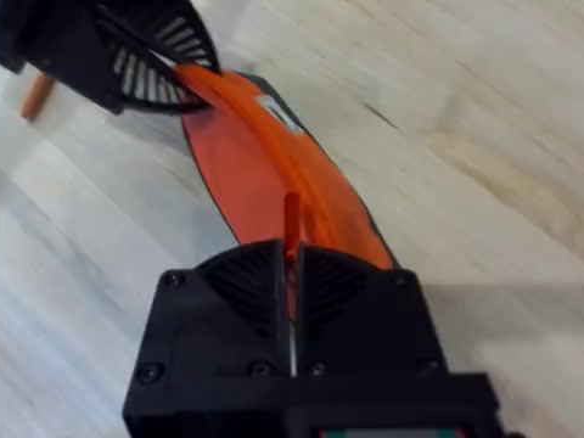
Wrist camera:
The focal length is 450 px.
closer to camera (the bag at <254, 158> vs the point at <454, 368>):
bag at <254, 158>
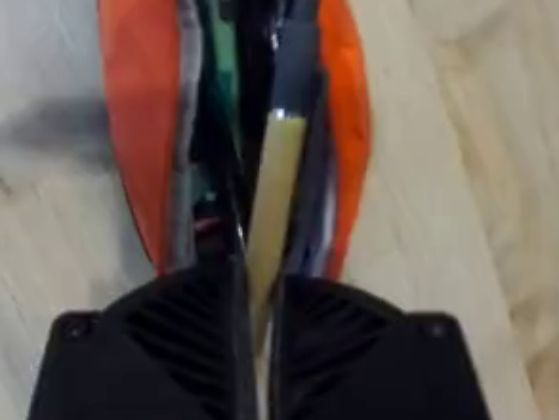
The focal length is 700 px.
closer to camera (the pen at <273, 199> vs the point at <496, 258>):
pen at <273, 199>
